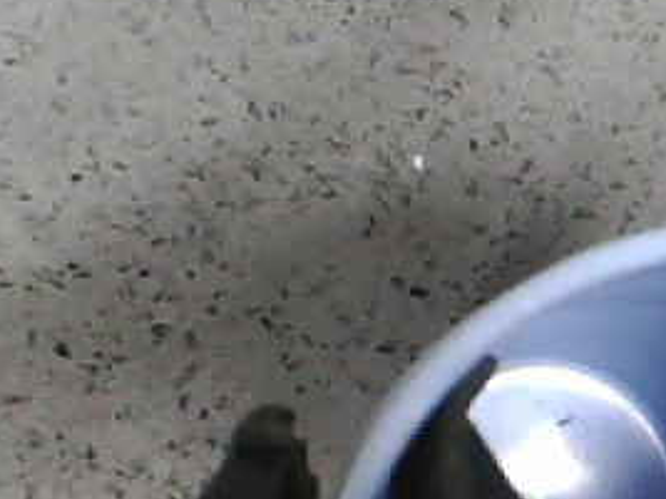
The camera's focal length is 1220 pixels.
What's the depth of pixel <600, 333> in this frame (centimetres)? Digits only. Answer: 16.9
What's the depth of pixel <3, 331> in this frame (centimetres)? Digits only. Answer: 20.9
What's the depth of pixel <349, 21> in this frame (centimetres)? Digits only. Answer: 21.8
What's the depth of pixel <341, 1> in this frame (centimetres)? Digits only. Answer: 21.9
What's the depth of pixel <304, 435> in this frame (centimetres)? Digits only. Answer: 20.7
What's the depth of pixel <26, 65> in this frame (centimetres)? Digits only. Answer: 21.6
